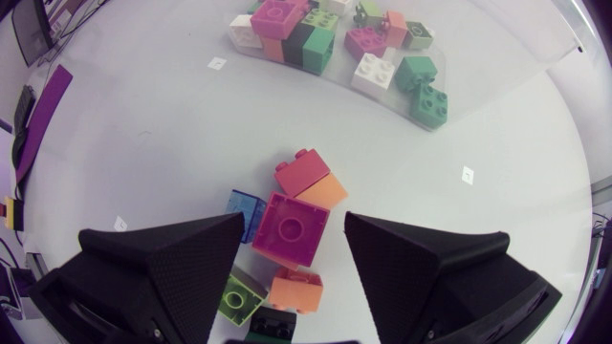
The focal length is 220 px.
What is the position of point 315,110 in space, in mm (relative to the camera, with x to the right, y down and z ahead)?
(15, -44, 185)

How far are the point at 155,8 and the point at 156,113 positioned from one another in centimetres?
27.3

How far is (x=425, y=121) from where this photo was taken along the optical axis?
0.549 ft

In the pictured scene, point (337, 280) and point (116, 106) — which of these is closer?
point (337, 280)

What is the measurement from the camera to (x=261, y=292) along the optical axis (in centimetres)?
13.1

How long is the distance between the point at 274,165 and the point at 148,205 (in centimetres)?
12.5

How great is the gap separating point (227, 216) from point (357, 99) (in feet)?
0.496

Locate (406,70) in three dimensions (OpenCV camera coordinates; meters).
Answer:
(0.076, -0.063, 0.127)

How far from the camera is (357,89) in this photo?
7.20 inches

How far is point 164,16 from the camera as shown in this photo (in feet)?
0.815

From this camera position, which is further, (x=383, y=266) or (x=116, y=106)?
(x=116, y=106)

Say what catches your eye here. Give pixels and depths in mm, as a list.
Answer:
- dark brick (273, 325): 119 mm

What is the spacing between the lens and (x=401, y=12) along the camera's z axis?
3.42 inches

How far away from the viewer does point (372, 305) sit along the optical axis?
7.5 cm

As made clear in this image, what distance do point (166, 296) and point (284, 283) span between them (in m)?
0.090

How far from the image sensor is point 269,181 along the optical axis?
0.168 m

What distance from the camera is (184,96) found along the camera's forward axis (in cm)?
19.5

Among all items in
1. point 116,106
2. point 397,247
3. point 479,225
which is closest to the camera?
point 397,247
